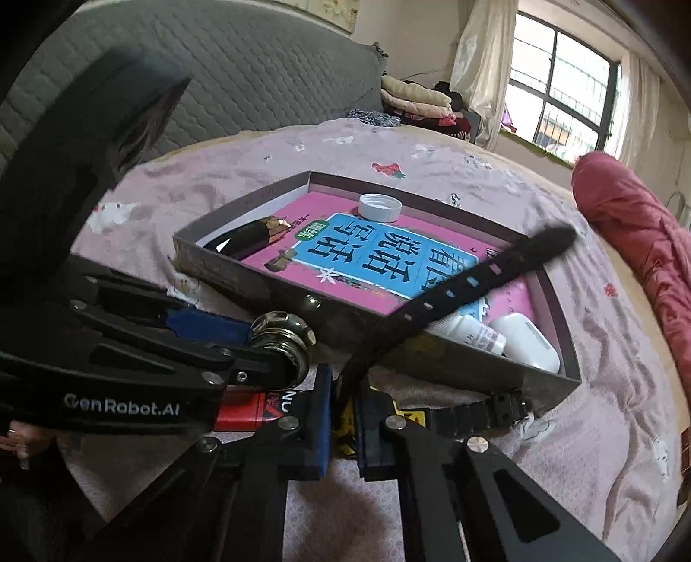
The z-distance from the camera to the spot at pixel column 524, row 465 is 4 inches.
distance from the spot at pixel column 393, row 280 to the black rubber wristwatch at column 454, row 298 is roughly 5 inches
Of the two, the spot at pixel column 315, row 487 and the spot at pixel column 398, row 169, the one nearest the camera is the spot at pixel column 315, row 487.
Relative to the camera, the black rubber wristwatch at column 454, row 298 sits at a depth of 3 inches.
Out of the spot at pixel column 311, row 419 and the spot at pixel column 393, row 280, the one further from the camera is the spot at pixel column 393, row 280.
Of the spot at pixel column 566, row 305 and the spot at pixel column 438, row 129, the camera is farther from the spot at pixel column 438, row 129.
